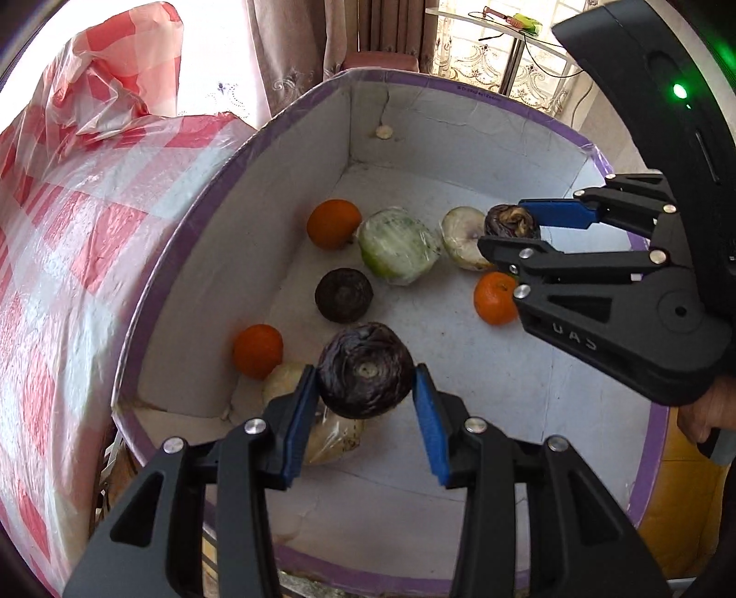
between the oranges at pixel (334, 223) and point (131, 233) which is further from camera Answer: The oranges at pixel (334, 223)
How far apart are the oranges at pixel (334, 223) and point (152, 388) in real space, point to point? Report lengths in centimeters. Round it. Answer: Approximately 17 cm
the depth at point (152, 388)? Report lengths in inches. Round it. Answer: Approximately 4 in
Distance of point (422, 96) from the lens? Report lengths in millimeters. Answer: Approximately 203 mm
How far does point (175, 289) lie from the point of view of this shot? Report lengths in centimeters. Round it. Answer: Approximately 11 cm
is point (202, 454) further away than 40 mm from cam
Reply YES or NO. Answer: YES
